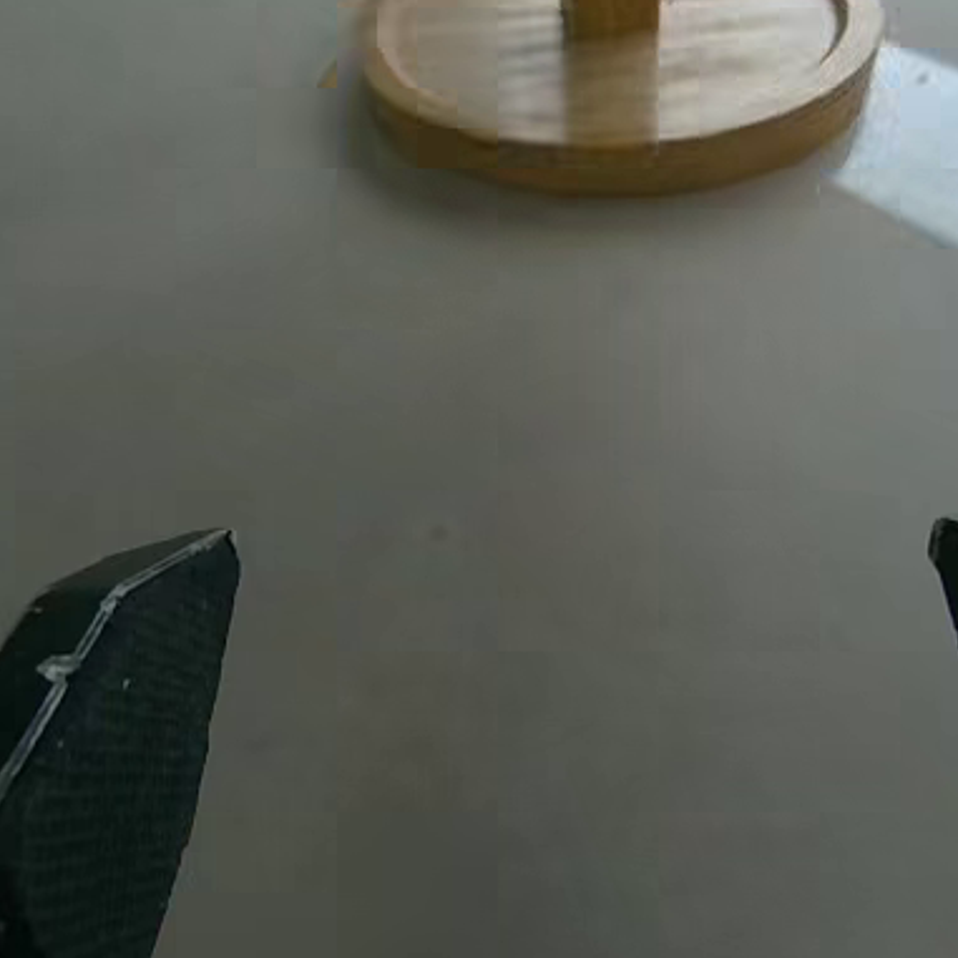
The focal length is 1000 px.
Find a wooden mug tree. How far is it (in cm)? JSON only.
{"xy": [624, 46], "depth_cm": 23.1}
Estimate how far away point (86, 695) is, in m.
0.068
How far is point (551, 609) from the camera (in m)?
0.138
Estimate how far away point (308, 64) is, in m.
0.262
